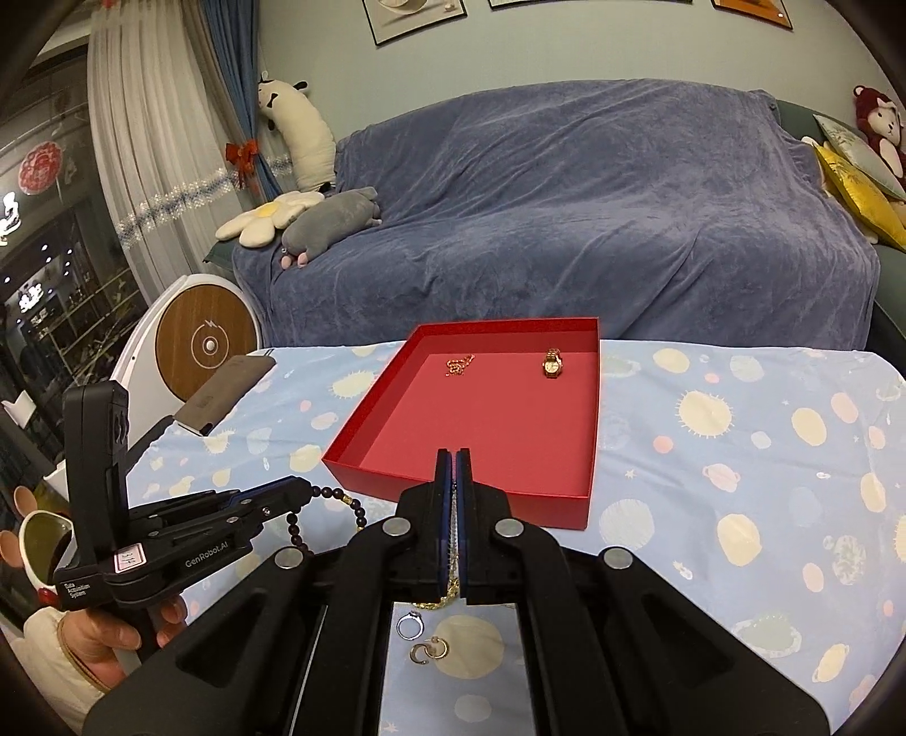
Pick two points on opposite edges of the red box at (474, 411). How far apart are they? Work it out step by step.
True size ≈ 24.8 cm
Opposite edges: (362, 400), (596, 424)
Size in pixels = √((596 - 362)² + (424 - 400)²) = 235 px
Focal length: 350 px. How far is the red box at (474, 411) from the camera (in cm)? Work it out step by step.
Distance from the camera = focal length · true size / size in pixels = 350 · 24.8 / 235 = 36.9 cm
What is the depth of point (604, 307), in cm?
76.9
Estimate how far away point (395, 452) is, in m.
0.362
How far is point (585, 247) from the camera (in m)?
0.752
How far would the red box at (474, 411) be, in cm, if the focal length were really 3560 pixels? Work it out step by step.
Distance from the camera = focal length · true size / size in pixels = 3560 · 24.8 / 235 = 375.7 cm
